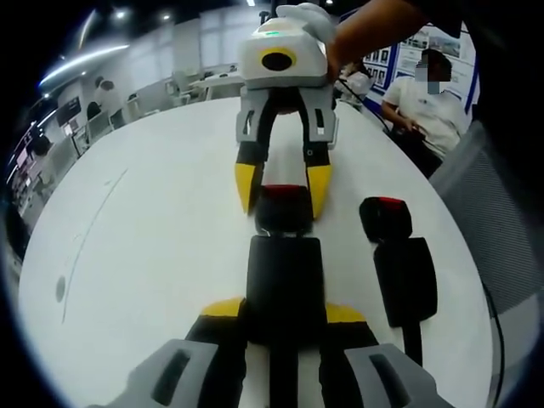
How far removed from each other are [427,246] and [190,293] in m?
0.209

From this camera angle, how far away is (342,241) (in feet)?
0.530

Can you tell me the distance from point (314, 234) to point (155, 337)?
171 mm

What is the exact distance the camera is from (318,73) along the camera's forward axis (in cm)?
11.4

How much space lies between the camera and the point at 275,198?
155 millimetres

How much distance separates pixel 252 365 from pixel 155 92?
281.2cm

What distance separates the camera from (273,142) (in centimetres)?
28.6

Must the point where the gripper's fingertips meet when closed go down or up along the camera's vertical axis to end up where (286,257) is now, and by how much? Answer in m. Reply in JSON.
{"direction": "up", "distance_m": 0.034}

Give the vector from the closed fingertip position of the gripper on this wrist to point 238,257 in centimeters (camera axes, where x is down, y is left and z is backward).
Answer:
(-2.6, 3.9, -3.2)

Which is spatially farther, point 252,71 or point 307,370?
point 252,71

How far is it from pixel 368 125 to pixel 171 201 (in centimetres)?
49.2

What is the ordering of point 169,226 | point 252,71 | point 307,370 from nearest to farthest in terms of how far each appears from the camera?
point 307,370 < point 252,71 < point 169,226

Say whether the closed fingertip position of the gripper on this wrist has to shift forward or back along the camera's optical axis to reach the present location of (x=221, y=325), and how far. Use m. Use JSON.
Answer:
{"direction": "back", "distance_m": 0.040}

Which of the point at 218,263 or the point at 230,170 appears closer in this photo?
the point at 218,263

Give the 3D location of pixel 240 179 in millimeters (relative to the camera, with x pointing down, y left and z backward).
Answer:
(-37, 37, -161)

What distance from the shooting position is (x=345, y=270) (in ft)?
0.467

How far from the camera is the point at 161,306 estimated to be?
0.368 ft

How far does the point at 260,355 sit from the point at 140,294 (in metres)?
0.116

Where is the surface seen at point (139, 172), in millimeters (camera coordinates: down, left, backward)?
(-83, 246, -236)

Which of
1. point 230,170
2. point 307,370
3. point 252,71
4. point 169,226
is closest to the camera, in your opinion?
point 307,370

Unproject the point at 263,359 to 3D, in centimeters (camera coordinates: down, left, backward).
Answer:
(9.4, 1.2, -9.5)

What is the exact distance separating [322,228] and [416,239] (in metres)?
0.094

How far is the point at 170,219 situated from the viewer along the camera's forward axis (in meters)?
0.171

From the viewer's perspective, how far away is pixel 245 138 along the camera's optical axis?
0.155 metres

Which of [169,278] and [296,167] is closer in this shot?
[169,278]

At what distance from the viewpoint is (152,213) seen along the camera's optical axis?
0.176 m

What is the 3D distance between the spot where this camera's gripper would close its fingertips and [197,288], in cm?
7.1
